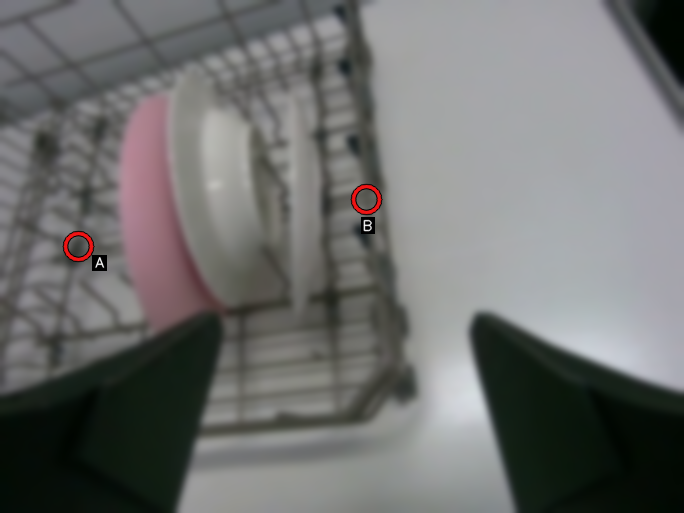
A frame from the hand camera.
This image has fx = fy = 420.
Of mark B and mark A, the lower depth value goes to mark B.
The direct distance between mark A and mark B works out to 38.8 centimetres.
